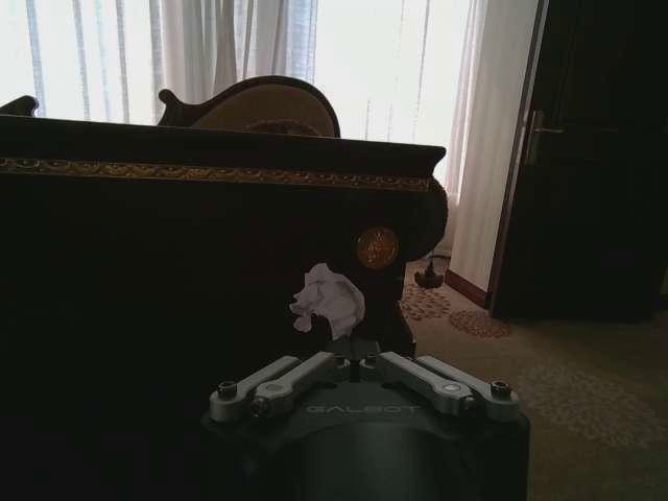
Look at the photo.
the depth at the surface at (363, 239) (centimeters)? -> It's about 38.8 cm away.
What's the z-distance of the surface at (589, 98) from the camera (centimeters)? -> The depth is 176.5 cm.
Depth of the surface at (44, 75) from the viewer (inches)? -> 84.5 in, roughly.
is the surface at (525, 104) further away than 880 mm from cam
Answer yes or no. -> Yes
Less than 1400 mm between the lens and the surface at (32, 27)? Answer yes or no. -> No
